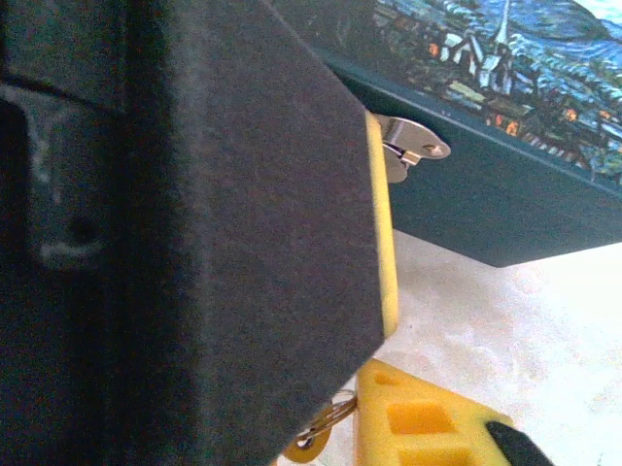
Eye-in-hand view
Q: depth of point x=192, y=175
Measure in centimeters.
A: 3.2 cm
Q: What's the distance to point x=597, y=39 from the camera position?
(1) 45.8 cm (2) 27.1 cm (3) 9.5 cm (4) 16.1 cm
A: 3
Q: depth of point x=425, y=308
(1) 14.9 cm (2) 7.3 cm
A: 1
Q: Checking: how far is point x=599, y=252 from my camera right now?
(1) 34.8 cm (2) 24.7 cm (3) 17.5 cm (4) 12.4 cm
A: 3
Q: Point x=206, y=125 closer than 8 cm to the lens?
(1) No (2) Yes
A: 2
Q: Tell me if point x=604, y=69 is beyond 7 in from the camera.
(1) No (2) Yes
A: 1
